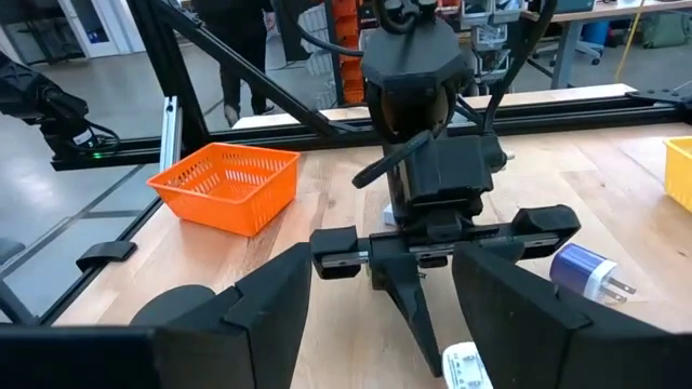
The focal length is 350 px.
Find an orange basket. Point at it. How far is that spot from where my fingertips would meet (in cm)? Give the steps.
Where the fingertips would meet: at (382, 255), depth ≈ 10.9 cm
Orange basket: at (227, 188), depth ≈ 48.8 cm
Forward = object depth - fingertip depth = 48.8 - 10.9 = 37.9 cm
Right of the fingertips ≈ -17.9 cm
Down from the fingertips ≈ -2.9 cm
Straight-line distance = √(forward² + right² + down²) = √(37.9² + (-17.9)² + (-2.9)²) = 42.0 cm
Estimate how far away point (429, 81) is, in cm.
21.5
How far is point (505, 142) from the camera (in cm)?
50.3
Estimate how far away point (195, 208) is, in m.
0.394
